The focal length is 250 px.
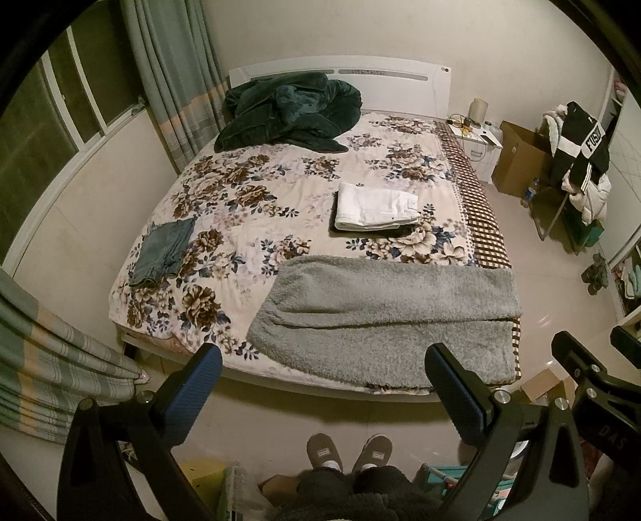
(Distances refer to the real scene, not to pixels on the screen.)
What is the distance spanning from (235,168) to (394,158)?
0.831 meters

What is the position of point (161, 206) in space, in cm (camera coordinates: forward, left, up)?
(102.5, 86.4, 34.6)

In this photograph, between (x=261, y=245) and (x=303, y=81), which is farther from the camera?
(x=303, y=81)

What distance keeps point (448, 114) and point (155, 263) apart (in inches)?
84.88

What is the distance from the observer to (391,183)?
974 millimetres

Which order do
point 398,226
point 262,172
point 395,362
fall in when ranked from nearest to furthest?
point 395,362 < point 398,226 < point 262,172

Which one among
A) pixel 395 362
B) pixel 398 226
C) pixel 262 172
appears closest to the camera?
pixel 395 362

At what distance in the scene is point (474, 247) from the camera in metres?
0.779

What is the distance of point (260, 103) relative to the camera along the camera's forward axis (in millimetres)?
1177

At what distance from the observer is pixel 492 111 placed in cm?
123.0

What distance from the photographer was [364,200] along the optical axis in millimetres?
827

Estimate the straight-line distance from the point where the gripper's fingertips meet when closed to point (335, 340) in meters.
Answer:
0.562

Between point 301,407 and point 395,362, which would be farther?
point 301,407

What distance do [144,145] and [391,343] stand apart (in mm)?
1692

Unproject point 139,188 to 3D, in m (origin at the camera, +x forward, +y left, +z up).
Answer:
(1.088, 1.141, 0.512)

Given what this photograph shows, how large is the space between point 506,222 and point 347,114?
141.0 cm

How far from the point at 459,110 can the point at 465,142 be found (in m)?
0.345

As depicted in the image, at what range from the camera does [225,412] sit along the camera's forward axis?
950mm

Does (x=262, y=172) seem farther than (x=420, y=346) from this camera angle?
Yes

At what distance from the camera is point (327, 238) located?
2.761ft

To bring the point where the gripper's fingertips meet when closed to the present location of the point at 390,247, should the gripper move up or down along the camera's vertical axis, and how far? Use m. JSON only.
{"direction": "up", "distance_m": 0.118}

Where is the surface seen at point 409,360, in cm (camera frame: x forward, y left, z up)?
(62.3, -24.8, -25.5)

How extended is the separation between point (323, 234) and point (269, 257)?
0.691ft

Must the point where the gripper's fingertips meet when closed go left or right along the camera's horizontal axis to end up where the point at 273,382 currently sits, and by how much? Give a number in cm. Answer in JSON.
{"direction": "left", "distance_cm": 15.4}

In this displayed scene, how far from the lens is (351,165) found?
1.061m

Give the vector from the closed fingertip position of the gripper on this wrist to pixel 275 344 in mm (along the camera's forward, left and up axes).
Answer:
(532, 140, -176)

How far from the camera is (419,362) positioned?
24.31 inches
